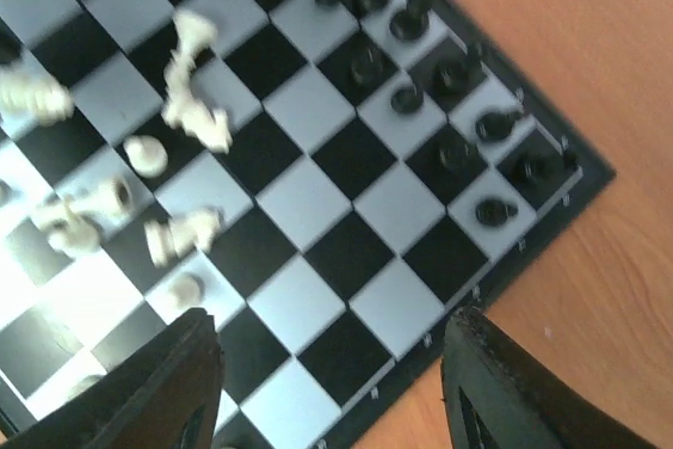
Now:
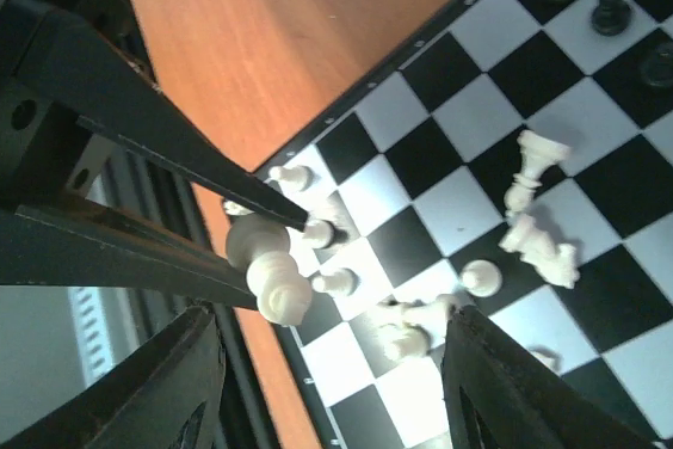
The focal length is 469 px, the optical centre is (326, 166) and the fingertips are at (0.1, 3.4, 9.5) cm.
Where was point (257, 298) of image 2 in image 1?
out of view
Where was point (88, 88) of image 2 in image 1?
out of view
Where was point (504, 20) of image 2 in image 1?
out of view
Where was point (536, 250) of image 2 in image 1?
[195, 117]
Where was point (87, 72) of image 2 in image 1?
out of view
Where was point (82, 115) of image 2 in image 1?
out of view
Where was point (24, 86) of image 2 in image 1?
out of view
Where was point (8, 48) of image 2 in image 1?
out of view
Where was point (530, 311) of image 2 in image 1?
[195, 176]
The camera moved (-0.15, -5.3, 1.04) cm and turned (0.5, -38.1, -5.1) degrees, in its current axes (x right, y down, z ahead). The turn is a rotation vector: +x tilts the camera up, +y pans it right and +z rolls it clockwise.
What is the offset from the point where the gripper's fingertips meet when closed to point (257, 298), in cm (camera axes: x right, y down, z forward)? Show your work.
In image 1: out of view, so can't triangulate
Depth by eye ≈ 11.1 cm
Right of the camera = (x − centre x) × depth ÷ focal length = (257 − 326) × 11.1 ÷ 469 = -1.6 cm
Down from the camera = (y − centre y) × depth ÷ focal length = (298 − 166) × 11.1 ÷ 469 = 3.1 cm
Offset = (right, down, depth) − fingertips = (-1.6, 3.1, 11.1) − (0.1, 3.4, 9.5) = (-1.7, -0.3, 1.6) cm
Between the fingers? maybe
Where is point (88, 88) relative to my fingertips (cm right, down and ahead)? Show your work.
In image 1: out of view, so can't triangulate
Depth by eye ≈ 10.9 cm
Right of the camera = (x − centre x) × depth ÷ focal length = (88 − 326) × 10.9 ÷ 469 = -5.5 cm
Down from the camera = (y − centre y) × depth ÷ focal length = (88 − 166) × 10.9 ÷ 469 = -1.8 cm
Offset = (right, down, depth) − fingertips = (-5.5, -1.8, 10.9) − (0.1, 3.4, 9.5) = (-5.6, -5.2, 1.4) cm
Between the fingers? no
